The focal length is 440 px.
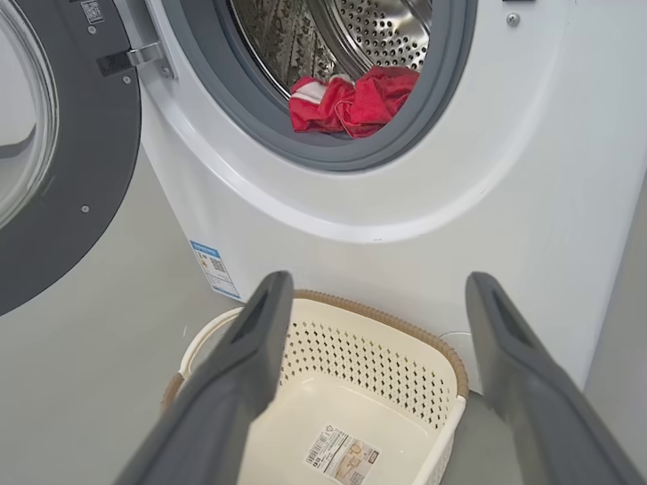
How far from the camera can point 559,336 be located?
1.293ft

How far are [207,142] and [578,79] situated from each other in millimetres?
433

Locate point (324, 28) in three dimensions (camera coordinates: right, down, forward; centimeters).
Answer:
(0.2, -31.8, 62.9)

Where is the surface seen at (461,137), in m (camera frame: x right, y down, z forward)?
(0.117, -0.088, 0.353)

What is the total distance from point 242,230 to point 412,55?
1.167ft

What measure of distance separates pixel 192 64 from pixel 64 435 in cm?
52.2

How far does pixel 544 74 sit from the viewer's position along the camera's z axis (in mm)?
280

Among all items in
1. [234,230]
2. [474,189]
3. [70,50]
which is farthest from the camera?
[234,230]

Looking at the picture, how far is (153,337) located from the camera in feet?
2.465

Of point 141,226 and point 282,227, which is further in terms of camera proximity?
point 141,226

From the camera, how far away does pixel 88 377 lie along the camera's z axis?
2.321ft

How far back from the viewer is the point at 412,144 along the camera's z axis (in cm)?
38.9

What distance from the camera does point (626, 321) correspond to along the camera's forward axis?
1.879ft

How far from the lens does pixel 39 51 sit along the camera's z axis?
423 mm

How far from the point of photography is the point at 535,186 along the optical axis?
0.318 m

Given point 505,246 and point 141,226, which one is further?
point 141,226

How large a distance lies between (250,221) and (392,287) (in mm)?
209
